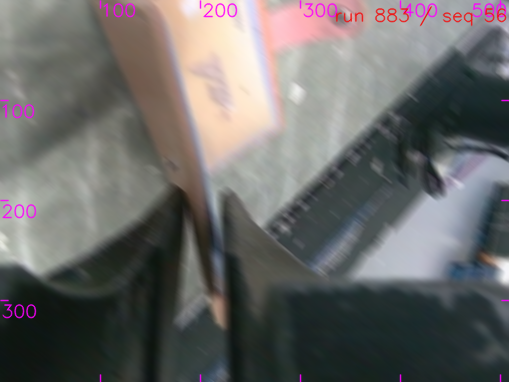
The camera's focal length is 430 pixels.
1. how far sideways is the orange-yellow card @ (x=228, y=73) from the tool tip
right 0.9 cm
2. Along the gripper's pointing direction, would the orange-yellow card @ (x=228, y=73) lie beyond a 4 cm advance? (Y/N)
Y
